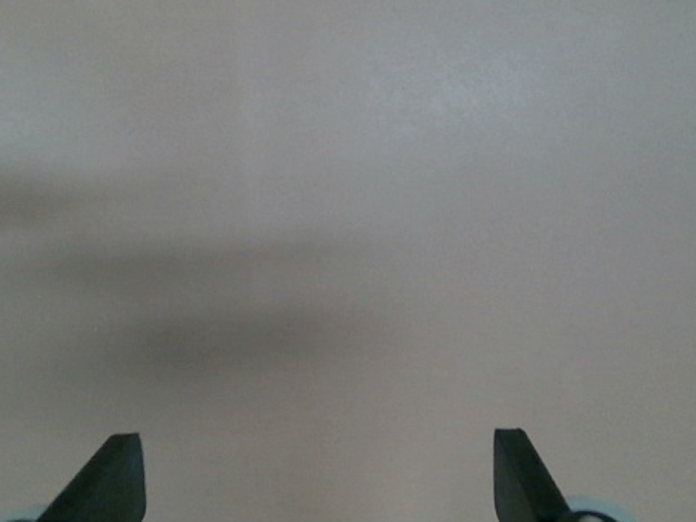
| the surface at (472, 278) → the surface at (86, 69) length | 446 mm |
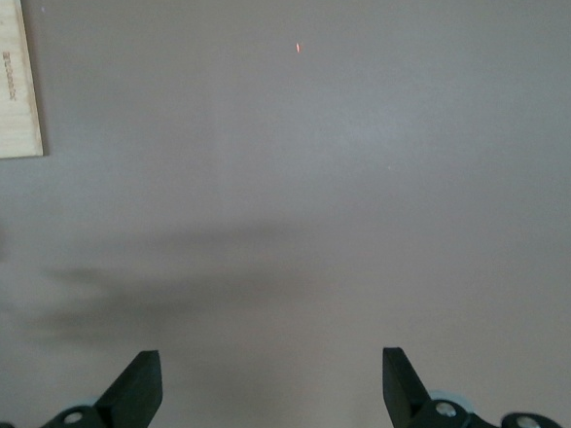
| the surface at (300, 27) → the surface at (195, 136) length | 230 mm |
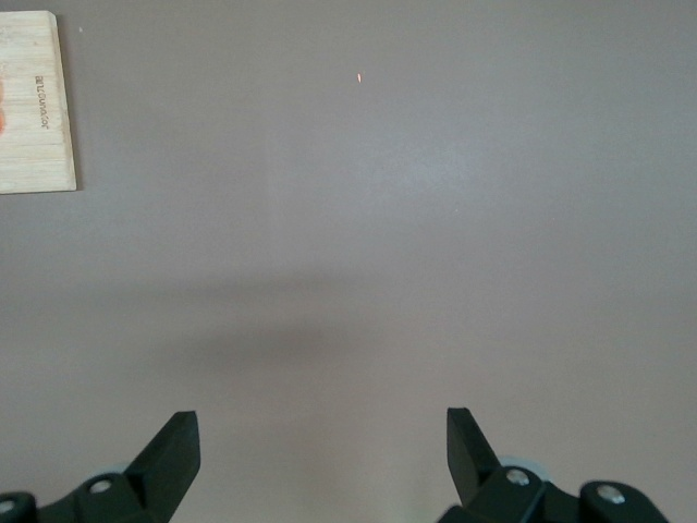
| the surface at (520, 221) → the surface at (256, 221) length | 378 mm |
